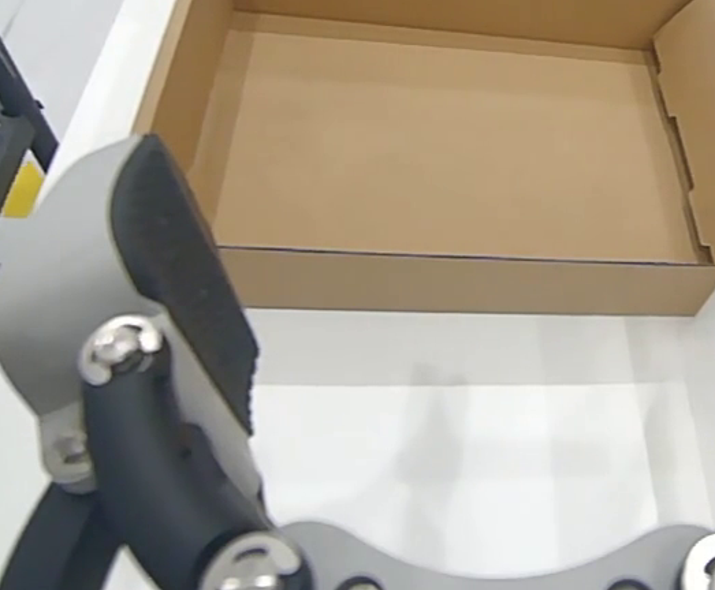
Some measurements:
1. How far is point (152, 226) to point (622, 85) in centimetres?
40.0
2. How much distance separates the camera from point (268, 342) in centimetres?
32.9
3. More than 55 centimeters between the camera and point (334, 183)? (Y/N)
N
